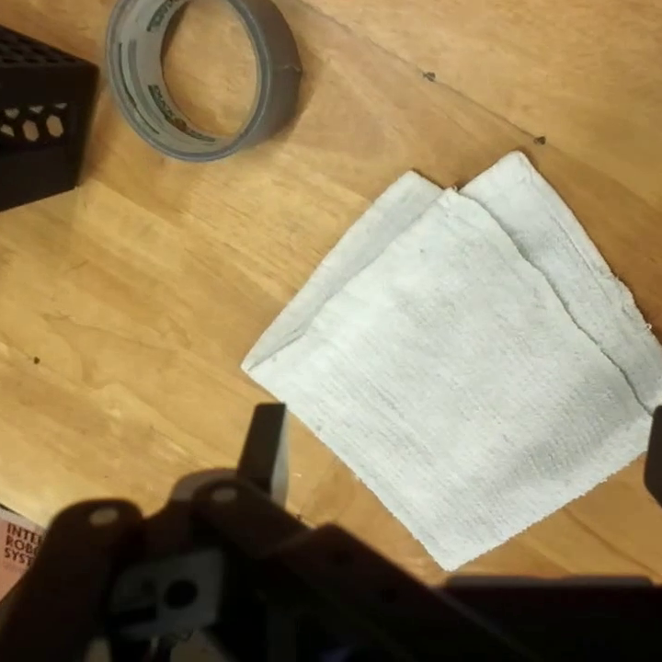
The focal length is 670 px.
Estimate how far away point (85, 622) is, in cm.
8.6
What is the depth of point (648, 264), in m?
0.37
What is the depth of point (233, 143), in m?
0.36
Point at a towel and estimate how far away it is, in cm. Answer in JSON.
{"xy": [461, 355], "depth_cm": 39.8}
